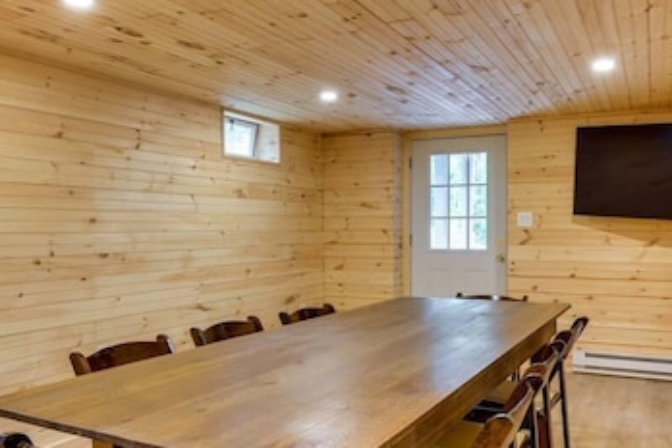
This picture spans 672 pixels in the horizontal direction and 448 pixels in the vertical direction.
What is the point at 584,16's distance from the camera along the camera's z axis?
2.91 m

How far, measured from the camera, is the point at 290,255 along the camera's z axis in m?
5.84

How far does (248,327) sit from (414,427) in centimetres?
163

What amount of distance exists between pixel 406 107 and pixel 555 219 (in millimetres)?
1729

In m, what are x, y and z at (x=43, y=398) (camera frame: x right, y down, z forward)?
(-0.79, 0.48, 1.69)

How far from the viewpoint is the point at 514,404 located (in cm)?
170

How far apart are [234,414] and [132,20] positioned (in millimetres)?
2066

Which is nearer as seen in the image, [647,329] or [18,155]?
[18,155]

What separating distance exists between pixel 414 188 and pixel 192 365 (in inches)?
177

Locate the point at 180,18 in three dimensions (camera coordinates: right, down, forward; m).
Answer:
(-0.71, -0.93, 2.88)

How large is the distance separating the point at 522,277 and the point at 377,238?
4.67 feet

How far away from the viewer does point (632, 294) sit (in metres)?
5.27

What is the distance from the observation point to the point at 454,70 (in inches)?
151

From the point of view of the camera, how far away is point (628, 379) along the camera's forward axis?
515cm

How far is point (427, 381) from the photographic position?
70.8 inches

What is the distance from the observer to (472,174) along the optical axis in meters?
6.05

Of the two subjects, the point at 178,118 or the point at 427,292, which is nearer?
the point at 178,118

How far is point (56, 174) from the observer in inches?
142

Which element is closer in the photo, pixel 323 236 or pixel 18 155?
pixel 18 155

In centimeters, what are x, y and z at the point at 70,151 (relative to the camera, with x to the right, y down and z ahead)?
(-156, -42, 370)

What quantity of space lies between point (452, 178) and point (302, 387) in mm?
4633

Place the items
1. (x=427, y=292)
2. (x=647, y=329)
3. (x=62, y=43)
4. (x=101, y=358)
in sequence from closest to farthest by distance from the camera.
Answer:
(x=101, y=358), (x=62, y=43), (x=647, y=329), (x=427, y=292)

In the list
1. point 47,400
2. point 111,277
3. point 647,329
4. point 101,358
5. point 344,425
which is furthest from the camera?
point 647,329
